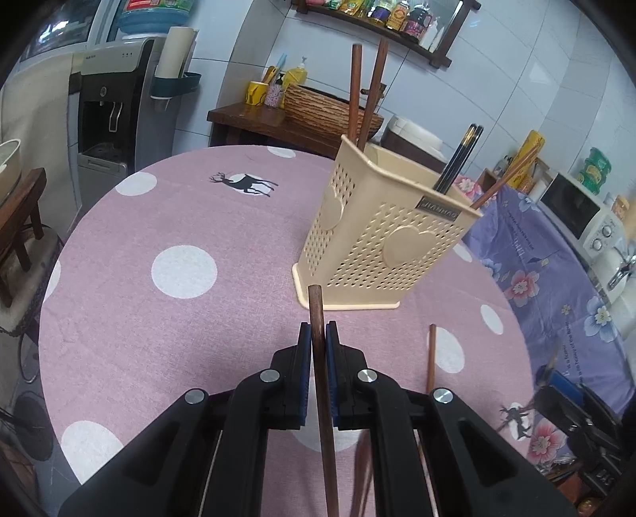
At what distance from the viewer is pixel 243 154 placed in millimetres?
440

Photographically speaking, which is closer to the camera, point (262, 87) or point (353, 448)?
point (353, 448)

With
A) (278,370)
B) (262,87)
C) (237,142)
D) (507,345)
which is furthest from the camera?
(262,87)

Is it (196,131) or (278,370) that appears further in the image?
(196,131)

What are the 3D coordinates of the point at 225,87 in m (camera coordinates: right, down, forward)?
(-0.332, -0.641, 0.652)

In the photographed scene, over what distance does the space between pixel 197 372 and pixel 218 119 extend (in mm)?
784

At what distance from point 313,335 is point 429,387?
17.8cm

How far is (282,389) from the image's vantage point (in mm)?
74

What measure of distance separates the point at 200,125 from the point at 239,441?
0.971 meters

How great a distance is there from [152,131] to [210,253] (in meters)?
0.705

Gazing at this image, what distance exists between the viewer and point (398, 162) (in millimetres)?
207

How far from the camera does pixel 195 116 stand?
0.689 metres

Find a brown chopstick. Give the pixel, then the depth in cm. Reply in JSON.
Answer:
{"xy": [320, 358], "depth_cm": 11.7}

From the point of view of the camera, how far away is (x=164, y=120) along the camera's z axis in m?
0.613

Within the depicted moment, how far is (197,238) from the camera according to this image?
0.251 m

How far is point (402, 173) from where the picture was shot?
21.8 cm

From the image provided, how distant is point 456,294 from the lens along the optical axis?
37.0 centimetres

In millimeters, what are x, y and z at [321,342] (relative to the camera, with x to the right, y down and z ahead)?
(1, 38, 120)
